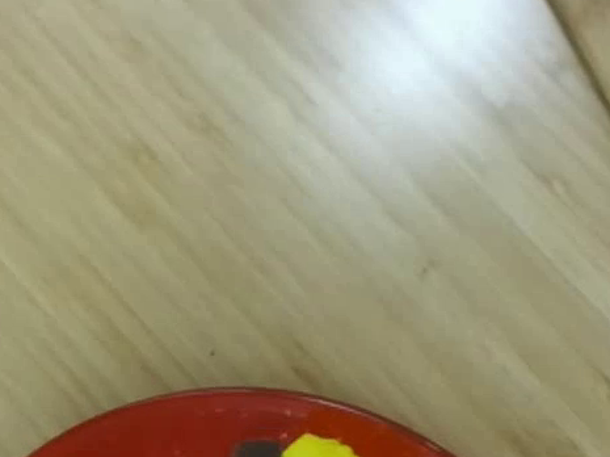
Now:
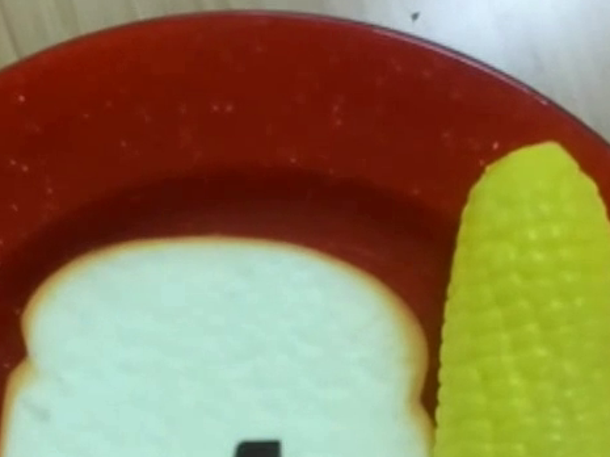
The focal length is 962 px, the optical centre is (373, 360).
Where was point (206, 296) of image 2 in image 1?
out of view
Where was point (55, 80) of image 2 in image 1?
out of view
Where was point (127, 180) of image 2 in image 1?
out of view
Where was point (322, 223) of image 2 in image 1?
out of view
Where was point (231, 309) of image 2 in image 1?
out of view
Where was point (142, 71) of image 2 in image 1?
out of view
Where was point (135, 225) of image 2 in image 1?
out of view
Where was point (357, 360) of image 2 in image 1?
out of view
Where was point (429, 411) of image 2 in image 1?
out of view
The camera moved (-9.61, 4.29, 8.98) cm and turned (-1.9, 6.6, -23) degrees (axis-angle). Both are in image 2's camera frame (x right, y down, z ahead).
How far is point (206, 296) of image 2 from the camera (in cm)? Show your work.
Match in image 1: out of view, so can't triangulate
Depth ≈ 20.9 cm
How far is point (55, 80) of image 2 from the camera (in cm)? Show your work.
Match in image 1: out of view, so can't triangulate
Depth ≈ 21.4 cm
